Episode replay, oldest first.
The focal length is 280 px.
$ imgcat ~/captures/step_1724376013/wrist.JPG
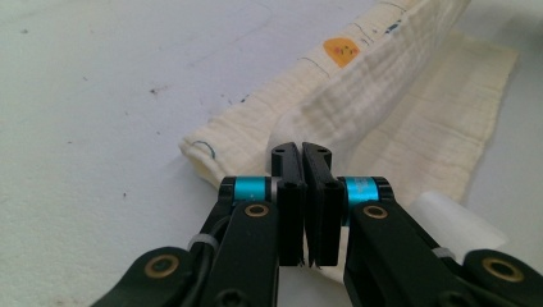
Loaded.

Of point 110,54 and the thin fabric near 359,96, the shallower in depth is the thin fabric near 359,96.
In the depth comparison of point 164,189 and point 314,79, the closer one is point 164,189.
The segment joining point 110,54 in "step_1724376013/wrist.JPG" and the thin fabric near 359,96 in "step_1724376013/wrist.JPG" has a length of 8.3 inches.
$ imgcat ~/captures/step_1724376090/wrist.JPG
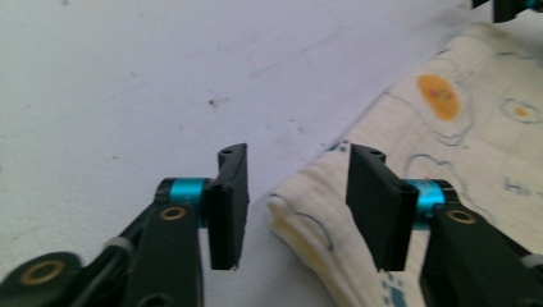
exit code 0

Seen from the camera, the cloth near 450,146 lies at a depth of 7.3 inches.
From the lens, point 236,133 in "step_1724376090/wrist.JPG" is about 6.6 inches away.
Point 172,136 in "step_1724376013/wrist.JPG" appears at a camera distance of 7.3 inches.
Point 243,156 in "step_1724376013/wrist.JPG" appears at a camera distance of 6.5 inches.
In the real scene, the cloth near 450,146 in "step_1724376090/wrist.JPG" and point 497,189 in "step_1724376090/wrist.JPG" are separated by 1.5 inches, point to point.
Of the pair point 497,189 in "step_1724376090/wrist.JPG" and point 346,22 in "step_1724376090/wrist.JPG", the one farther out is point 346,22 in "step_1724376090/wrist.JPG".
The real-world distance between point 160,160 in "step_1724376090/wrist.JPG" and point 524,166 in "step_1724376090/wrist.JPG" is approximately 9.3 inches.
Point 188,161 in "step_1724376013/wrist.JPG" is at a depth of 6.8 inches.
